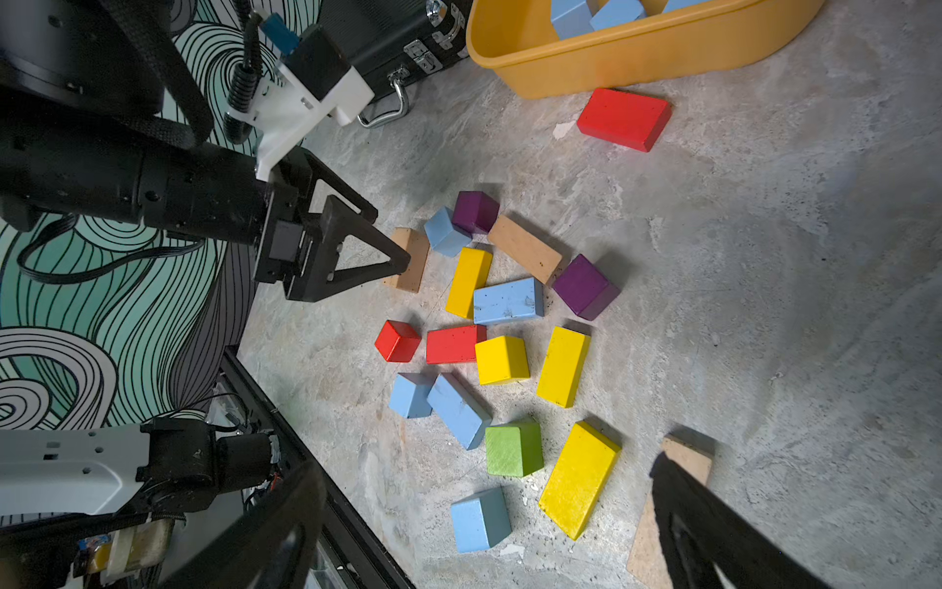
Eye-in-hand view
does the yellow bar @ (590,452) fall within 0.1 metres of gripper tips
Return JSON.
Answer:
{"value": false}
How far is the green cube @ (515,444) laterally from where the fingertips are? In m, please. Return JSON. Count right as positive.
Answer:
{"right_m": 0.024}
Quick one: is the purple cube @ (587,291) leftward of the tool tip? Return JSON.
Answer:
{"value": false}
